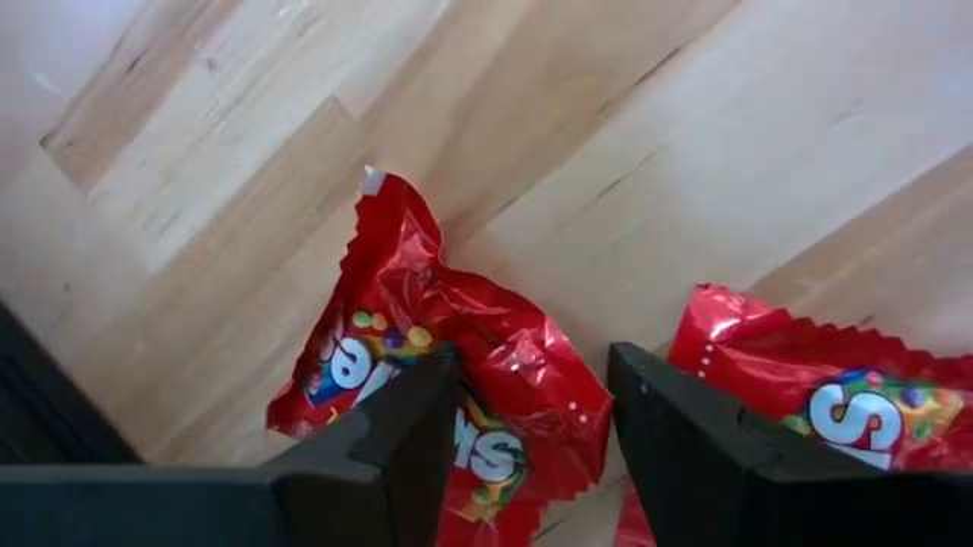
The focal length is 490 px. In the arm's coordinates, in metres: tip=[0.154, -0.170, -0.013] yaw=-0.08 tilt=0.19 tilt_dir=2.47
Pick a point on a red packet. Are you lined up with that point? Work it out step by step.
Red packet: pixel (510, 365)
Going straight down, the gripper lands at: (536, 363)
Offset right in the image ≈ -0.004 m
Offset up in the image ≈ 0.005 m
Image right, in the arm's axes = (cos(yaw), sin(yaw)) = (cos(-0.08), sin(-0.08)) = (0.997, -0.080)
Image up, in the arm's axes = (-sin(yaw), cos(yaw)) = (0.080, 0.997)
Move = offset right * image right + offset up * image up = -0.004 * (0.997, -0.080) + 0.005 * (0.080, 0.997) = (-0.004, 0.005) m
Target = tip + move = (0.154, -0.170) + (-0.004, 0.005) = (0.150, -0.165) m
Distance to move = sqrt((-0.004)^2 + 0.005^2) = 0.006 m
Lined up (within 0.02 m)? 0.006 < 0.02, so yes
